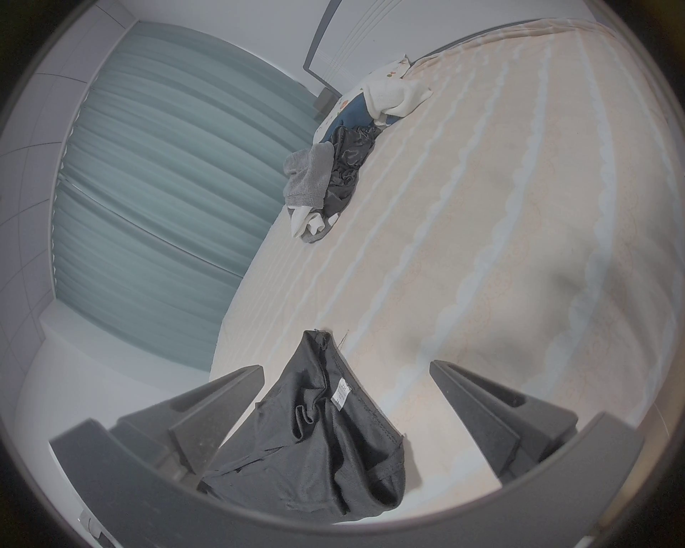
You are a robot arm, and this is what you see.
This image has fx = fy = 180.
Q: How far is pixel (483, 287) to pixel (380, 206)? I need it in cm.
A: 19.1 centimetres
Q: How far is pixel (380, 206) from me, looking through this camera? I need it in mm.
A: 263 millimetres
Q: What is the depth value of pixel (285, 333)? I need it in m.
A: 0.331 metres
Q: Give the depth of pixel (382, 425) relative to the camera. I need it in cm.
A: 12.3 centimetres
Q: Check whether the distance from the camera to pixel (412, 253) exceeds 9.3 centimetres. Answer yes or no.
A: yes
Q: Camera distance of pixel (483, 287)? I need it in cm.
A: 11.3 centimetres
